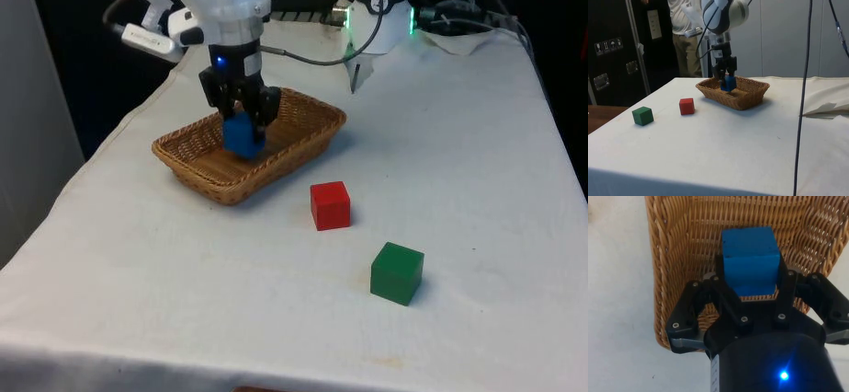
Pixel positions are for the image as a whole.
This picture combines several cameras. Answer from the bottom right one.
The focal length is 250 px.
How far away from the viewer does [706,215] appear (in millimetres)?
266

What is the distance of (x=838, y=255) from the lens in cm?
25.5

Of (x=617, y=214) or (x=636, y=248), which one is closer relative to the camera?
(x=617, y=214)

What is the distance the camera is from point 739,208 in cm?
26.3

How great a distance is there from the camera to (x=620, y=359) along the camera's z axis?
0.471m

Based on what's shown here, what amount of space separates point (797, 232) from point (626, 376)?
437mm

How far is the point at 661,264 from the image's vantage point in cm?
24.5

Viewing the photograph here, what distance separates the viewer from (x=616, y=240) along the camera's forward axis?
29.1cm

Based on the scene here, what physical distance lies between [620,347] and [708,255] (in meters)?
0.258

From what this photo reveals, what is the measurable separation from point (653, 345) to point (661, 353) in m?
0.032

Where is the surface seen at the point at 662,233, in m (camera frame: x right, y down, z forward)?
(-0.051, -0.059, 0.223)

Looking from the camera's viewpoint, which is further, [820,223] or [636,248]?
[636,248]

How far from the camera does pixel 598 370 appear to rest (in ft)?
1.622

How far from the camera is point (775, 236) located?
290 millimetres

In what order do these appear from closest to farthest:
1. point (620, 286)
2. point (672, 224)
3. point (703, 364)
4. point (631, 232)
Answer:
point (672, 224) < point (631, 232) < point (620, 286) < point (703, 364)

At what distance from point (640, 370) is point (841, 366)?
446 millimetres

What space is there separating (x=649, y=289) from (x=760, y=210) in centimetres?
18.4

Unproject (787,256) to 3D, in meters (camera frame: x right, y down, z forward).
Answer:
(0.085, -0.052, 0.311)

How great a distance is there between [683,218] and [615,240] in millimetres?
94

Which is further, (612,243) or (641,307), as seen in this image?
(641,307)

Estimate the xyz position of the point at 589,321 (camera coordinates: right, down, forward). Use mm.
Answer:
(-200, 35, 386)

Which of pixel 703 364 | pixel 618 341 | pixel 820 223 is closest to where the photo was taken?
pixel 820 223

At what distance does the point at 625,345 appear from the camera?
0.442 meters
